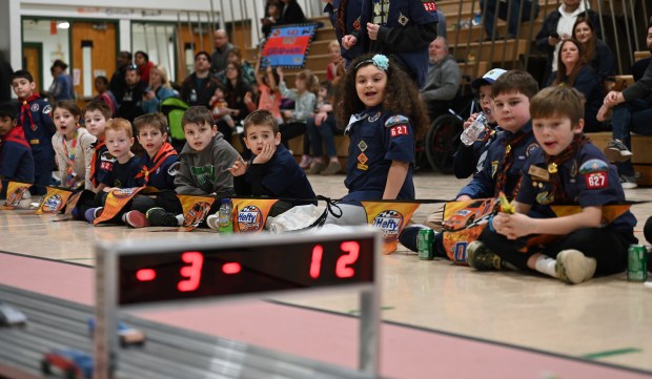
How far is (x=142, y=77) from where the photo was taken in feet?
48.7

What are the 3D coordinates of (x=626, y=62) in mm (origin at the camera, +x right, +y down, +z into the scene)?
(3334, -1413, 10945)

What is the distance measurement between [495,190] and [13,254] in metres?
2.33

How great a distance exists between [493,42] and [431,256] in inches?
249

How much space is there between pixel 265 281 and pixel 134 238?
3.38 meters

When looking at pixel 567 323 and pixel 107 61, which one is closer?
pixel 567 323

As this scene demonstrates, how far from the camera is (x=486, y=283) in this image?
384cm

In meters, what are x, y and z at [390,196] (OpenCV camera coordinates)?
(0.34, 0.04, 5.12)

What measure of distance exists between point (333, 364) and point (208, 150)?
411 centimetres

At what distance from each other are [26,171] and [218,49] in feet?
19.1

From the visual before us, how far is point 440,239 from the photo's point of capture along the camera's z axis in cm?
452

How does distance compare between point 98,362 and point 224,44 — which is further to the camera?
point 224,44

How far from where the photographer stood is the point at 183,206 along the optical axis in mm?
6078

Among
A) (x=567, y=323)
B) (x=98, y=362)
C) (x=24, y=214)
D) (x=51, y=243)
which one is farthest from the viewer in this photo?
(x=24, y=214)

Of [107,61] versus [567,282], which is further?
[107,61]

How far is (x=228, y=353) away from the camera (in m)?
2.28

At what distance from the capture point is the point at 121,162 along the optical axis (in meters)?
6.73

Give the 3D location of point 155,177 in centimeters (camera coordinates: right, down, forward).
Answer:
(-113, -8, 654)

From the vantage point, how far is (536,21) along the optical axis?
1108 centimetres

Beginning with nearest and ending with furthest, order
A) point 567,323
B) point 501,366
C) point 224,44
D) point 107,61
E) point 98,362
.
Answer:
point 98,362 < point 501,366 < point 567,323 < point 224,44 < point 107,61

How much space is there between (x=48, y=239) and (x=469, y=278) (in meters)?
2.55

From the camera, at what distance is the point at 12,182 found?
7734 millimetres

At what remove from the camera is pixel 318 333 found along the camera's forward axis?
286 centimetres
